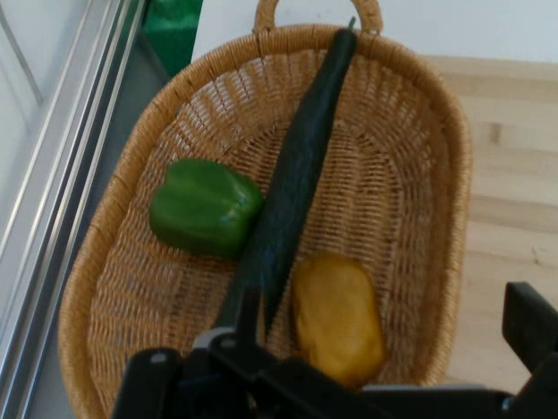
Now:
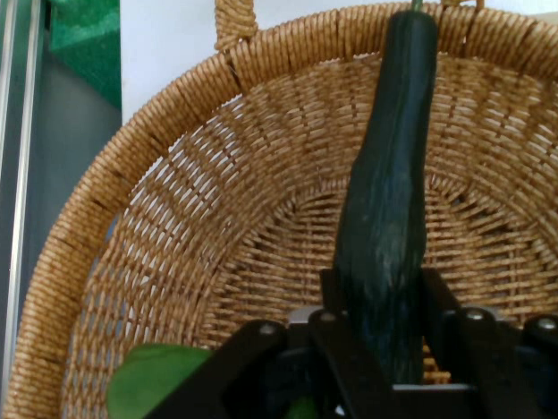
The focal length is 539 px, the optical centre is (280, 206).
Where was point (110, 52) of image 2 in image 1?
[182, 43]
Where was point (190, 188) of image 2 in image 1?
[222, 104]
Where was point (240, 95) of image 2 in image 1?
[259, 58]
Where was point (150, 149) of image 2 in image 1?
[208, 75]
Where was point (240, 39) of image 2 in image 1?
[265, 29]
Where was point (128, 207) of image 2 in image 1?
[189, 103]
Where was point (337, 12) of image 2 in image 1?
[314, 25]
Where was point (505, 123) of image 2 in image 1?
[388, 100]
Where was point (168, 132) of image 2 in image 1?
[219, 68]
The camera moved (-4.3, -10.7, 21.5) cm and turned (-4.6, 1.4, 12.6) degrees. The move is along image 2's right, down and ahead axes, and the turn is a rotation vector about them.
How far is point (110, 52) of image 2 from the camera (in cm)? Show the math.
Match in image 1: (182, 43)
Lens distortion: small
With the camera's turn undone = (182, 43) rotated by (4.6, -1.4, -12.6) degrees = (126, 22)
Parallax in y = 22 − 52 = -30 px
Pixels from centre = 22 − 206 = -184 px
Depth = (focal length × move down − pixels from centre × move ahead) ÷ parallax = (539 × (-10.7) − (-184) × 21.5) ÷ (-30) = (-5767.3 − (-3956)) ÷ (-30) = -1811.3 ÷ (-30) = 60.4 cm
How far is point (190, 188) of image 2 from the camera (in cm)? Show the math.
Match in image 1: (222, 104)
Lens distortion: small
With the camera's turn undone = (222, 104) rotated by (4.6, -1.4, -12.6) degrees = (181, 75)
Parallax in y = 75 − 188 = -113 px
Pixels from centre = 75 − 206 = -131 px
Depth = (focal length × move down − pixels from centre × move ahead) ÷ parallax = (539 × (-10.7) − (-131) × 21.5) ÷ (-113) = (-5767.3 − (-2816.5)) ÷ (-113) = -2950.8 ÷ (-113) = 26.1 cm
